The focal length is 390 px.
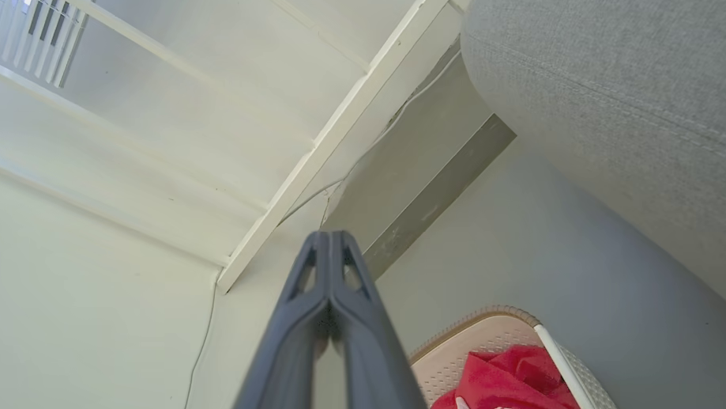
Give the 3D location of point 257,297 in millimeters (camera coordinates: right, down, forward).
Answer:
(-288, 254, 1028)

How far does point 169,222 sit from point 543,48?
2.886ft

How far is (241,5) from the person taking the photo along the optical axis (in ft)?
2.789

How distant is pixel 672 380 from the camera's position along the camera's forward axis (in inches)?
16.12

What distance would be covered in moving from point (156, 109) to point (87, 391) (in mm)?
675

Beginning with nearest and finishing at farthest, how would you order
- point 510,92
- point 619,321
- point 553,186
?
point 510,92 < point 619,321 < point 553,186

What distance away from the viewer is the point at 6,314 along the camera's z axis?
0.697 meters

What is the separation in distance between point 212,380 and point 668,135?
3.337ft

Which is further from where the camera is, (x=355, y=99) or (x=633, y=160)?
(x=355, y=99)

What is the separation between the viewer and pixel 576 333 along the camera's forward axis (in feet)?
1.640

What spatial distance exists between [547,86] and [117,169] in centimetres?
91.0

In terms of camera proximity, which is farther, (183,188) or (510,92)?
(183,188)

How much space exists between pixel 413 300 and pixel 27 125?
0.905 metres

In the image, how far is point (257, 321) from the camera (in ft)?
3.351

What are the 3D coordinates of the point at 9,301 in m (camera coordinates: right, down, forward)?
(-0.732, 0.202, 0.703)

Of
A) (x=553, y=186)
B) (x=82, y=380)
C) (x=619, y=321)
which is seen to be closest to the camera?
(x=619, y=321)

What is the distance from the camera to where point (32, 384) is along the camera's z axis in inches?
27.91

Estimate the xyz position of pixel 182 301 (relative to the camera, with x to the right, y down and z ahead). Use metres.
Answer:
(-0.448, 0.241, 0.911)

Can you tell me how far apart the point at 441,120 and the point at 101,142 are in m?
0.776

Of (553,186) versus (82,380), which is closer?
(553,186)

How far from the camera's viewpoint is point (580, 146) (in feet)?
0.966

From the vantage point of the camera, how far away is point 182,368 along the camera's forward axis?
35.14 inches

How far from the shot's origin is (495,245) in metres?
0.662
